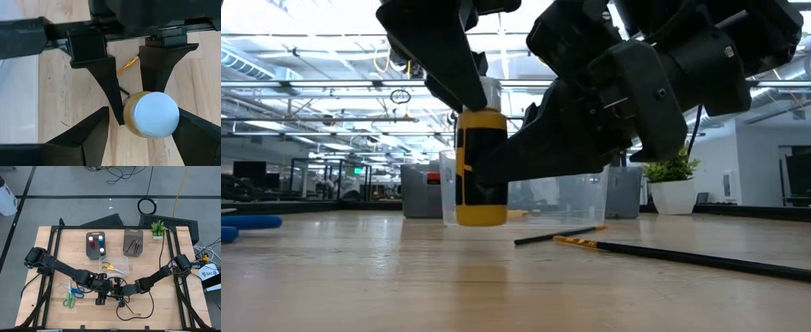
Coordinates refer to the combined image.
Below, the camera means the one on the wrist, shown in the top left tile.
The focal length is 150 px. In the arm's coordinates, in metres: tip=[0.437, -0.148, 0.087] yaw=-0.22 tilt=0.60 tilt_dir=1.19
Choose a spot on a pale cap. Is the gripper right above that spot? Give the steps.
Pale cap: at (153, 113)
Spot straight below the gripper: (137, 110)
Gap right in the picture ≈ 0.005 m
Gap up in the picture ≈ -0.003 m
Picture right, in the arm's axes = (cos(yaw), sin(yaw)) = (cos(-0.22), sin(-0.22)) = (0.976, -0.218)
Picture up, in the arm's axes = (-sin(yaw), cos(yaw)) = (0.218, 0.976)
Move = gap right × picture right + gap up × picture up = 0.005 × (0.976, -0.218) + (-0.003) × (0.218, 0.976) = (0.004, -0.004) m
New position = tip + move = (0.437, -0.148) + (0.004, -0.004) = (0.441, -0.152) m
Distance to move = √(0.004² + (-0.004)²) = 0.006 m
Lined up (within 0.02 m)? 0.006 < 0.02, so yes
